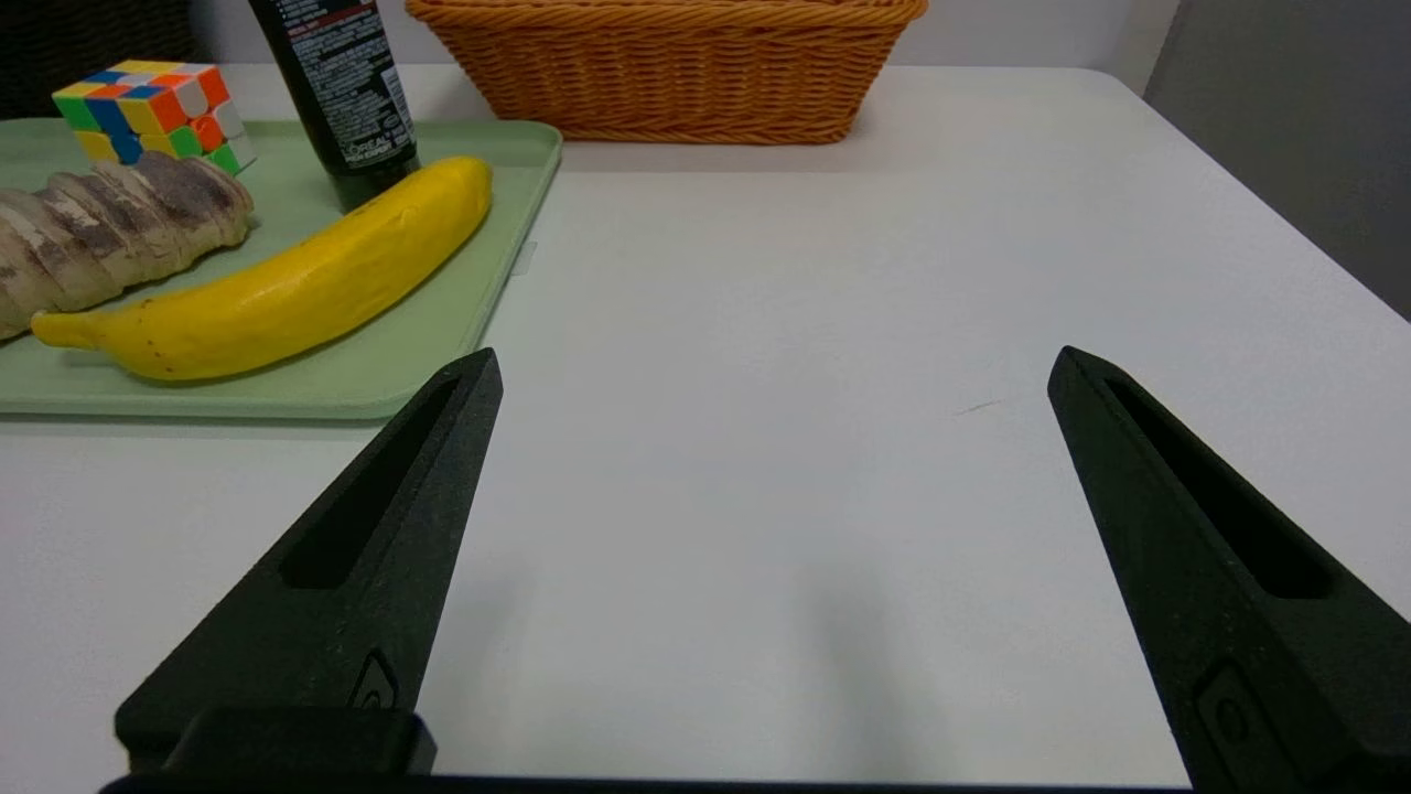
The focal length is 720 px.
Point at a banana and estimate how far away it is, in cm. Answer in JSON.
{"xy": [288, 288], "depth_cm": 26.9}
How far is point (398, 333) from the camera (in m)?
0.298
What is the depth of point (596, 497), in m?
0.236
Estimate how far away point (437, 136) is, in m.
0.445
